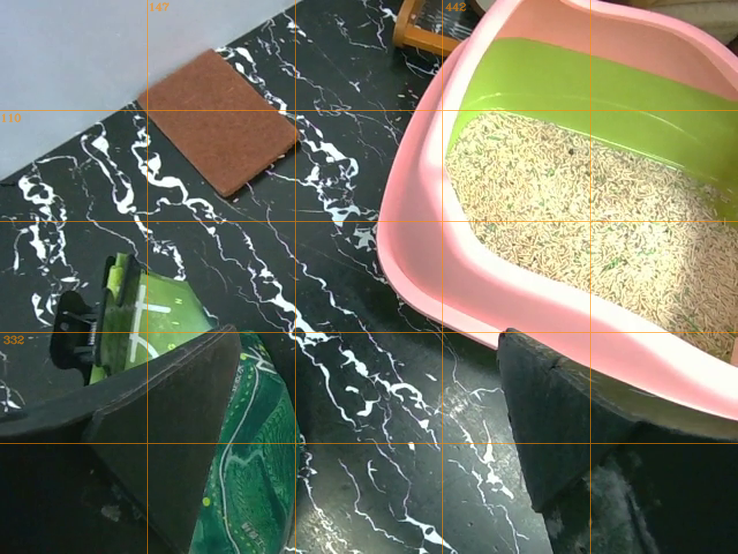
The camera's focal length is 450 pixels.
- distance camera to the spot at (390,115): 46.6 cm
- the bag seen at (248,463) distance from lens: 28.6 cm
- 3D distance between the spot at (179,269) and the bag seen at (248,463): 20.9 cm
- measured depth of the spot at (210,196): 43.9 cm
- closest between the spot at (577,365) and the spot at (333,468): the spot at (577,365)
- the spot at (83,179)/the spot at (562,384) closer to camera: the spot at (562,384)
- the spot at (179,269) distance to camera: 41.8 cm
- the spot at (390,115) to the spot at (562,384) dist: 41.5 cm
